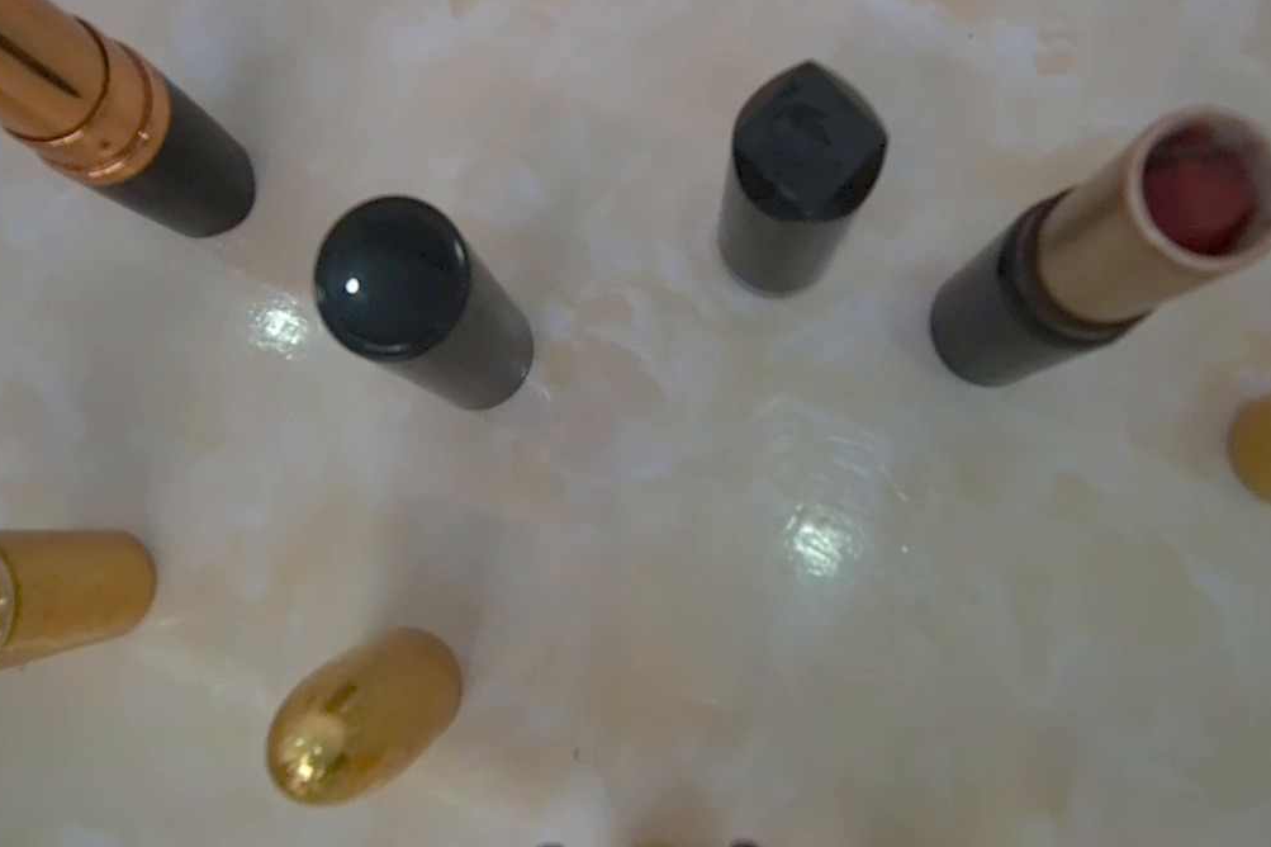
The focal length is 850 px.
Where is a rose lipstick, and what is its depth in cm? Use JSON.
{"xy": [1100, 251], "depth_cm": 9.7}
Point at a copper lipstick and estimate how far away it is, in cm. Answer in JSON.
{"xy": [36, 61], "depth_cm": 10.4}
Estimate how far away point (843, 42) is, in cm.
15.5
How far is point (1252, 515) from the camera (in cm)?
14.3
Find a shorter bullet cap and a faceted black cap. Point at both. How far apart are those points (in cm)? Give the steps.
Shorter bullet cap: pixel (363, 714), depth: about 11.3 cm
Faceted black cap: pixel (800, 178), depth: about 11.1 cm
Gap in the image plane: about 8.7 cm
Depth gap = 11.3 - 11.1 = 0.2 cm
Straight-line distance = sqrt(gap in the image plane^2 + depth gap^2) = sqrt(8.7^2 + 0.2^2) = 8.7 cm
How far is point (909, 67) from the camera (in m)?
0.154
